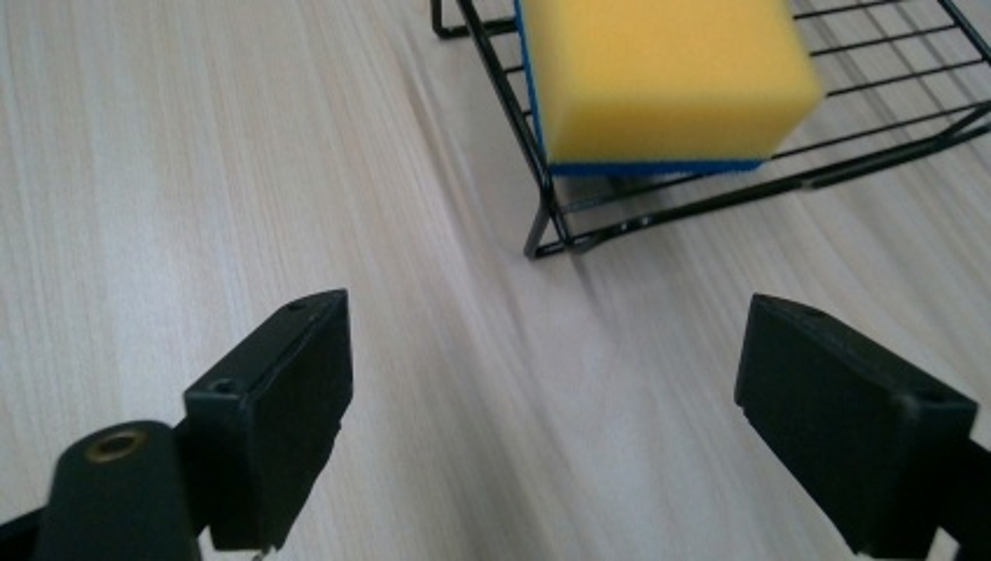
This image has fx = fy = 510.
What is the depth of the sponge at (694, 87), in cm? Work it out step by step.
True size ≈ 7.6 cm
Edges: (531, 87), (821, 87)
Size in pixels = 821 − 531 = 290 px
Depth = focal length × true size / size in pixels = 510 × 7.6 / 290 = 13.4 cm
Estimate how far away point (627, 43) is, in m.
0.13
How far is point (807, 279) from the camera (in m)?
0.19
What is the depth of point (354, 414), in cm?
15.3
